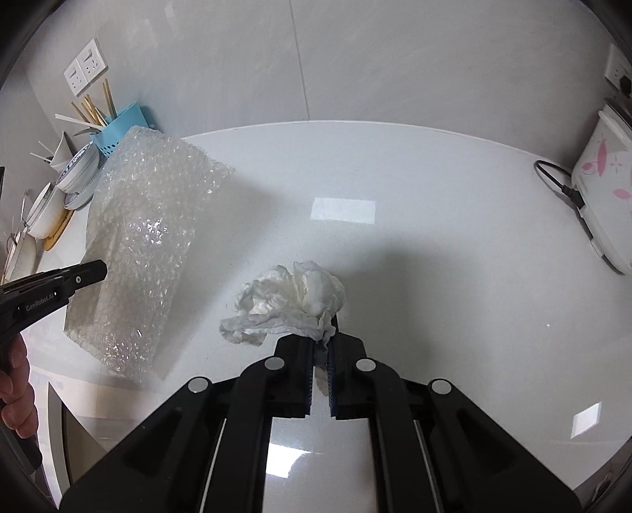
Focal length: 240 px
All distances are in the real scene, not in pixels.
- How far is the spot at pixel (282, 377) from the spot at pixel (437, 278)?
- 18.2 cm
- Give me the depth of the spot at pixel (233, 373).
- Looks like 18.4 cm.
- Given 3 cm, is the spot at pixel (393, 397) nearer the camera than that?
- no
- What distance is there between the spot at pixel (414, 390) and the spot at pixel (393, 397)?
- They're about 1.5 cm apart.
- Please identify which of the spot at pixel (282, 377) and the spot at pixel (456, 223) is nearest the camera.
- The spot at pixel (282, 377) is closer.
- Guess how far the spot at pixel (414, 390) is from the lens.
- Somewhere near 6.9 cm.
